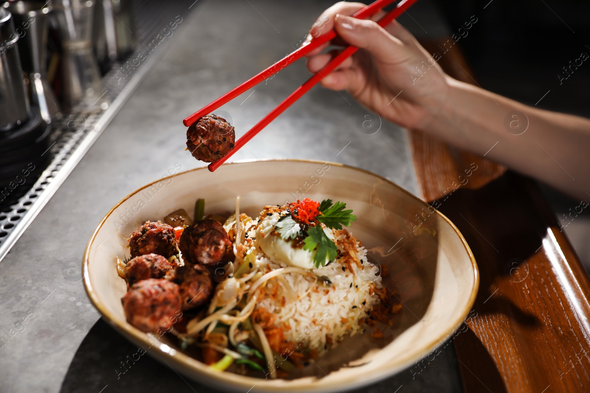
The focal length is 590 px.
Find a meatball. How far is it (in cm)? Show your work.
Location: (152, 304)
Endpoints: (125, 312), (180, 297)
Size in the image = sqrt((180 - 125)**2 + (312 - 297)**2) = 57 px
True size ~ 3.1 cm
Distance = focal length * true size / size in the image = 590 * 3.1 / 57 = 32.1 cm
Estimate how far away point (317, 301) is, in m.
0.36
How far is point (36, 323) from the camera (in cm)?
36.7
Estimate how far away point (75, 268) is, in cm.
41.2
